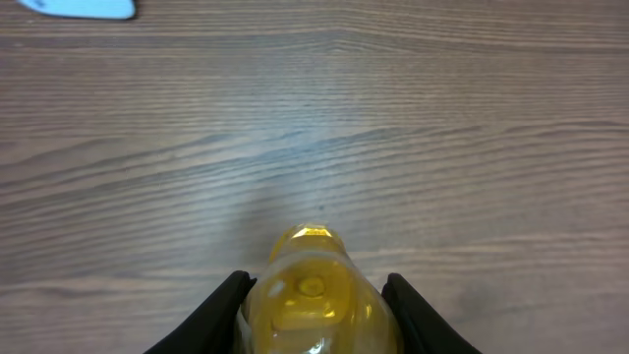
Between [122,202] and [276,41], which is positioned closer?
[122,202]

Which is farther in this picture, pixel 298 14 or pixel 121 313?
pixel 298 14

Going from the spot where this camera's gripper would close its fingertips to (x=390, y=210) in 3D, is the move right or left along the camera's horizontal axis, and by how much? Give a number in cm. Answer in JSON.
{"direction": "right", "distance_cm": 7.5}

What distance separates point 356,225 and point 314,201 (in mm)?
48

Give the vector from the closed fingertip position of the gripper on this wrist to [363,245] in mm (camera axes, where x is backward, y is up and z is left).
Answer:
(-214, -32, -47)

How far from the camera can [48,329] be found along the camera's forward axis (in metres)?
0.265

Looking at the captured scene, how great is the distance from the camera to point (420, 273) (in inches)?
12.45

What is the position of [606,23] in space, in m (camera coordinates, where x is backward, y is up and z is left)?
(-0.368, 0.180, -0.338)

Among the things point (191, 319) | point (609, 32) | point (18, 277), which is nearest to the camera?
point (191, 319)

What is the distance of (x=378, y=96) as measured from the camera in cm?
32.1

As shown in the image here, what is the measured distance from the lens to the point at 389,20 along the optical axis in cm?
32.7

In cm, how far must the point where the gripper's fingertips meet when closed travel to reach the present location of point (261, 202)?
20.8

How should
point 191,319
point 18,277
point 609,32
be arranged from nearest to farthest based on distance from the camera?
point 191,319, point 18,277, point 609,32

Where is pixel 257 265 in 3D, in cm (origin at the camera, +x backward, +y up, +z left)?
(-29.3, -8.1, 5.3)

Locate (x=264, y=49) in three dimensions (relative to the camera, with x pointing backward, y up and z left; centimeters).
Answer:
(-30.6, 12.3, 4.9)

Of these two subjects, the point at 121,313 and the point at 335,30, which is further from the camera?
the point at 335,30

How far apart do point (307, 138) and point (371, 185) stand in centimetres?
7.7

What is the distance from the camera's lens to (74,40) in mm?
281

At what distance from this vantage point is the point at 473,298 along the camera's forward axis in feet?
1.061

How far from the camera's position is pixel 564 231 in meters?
0.344

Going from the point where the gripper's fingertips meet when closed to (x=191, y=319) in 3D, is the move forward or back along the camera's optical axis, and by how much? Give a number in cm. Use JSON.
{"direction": "back", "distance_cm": 2.9}

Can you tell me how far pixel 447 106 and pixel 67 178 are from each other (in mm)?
365

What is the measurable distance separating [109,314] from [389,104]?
1.051 feet

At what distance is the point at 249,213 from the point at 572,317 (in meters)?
0.360

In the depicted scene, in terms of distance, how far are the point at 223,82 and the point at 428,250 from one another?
10.13 inches

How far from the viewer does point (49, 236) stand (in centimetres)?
26.9

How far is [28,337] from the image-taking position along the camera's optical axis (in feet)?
0.860
